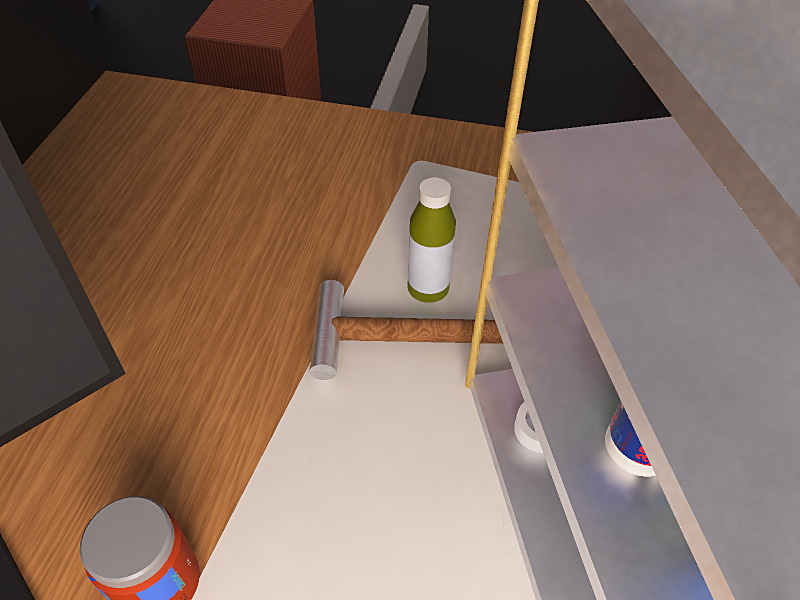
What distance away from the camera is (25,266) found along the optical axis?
41.8 centimetres

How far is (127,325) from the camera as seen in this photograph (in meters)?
0.749

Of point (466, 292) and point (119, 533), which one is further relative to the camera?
point (466, 292)

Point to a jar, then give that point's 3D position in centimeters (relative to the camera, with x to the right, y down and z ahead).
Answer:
[138,552], at (-18.3, 17.7, 49.6)

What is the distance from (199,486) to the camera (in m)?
0.633

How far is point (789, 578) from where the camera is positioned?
28.8cm

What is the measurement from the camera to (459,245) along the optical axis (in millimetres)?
831

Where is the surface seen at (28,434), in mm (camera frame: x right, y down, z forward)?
(-348, 126, 664)

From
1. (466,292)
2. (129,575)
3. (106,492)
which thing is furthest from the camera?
(466,292)

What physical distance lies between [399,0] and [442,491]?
2.353m

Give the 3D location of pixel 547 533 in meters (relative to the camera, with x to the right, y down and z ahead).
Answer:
(0.123, 0.195, 0.592)

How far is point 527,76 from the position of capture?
7.548ft

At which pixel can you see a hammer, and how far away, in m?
[379,330], 0.720 m

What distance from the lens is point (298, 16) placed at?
1830 mm

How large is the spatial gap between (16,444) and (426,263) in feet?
1.394

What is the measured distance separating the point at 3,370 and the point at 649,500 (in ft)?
1.391

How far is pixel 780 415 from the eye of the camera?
33.7 centimetres

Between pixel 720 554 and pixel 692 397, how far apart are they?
0.077 meters

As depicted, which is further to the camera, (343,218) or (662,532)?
(343,218)
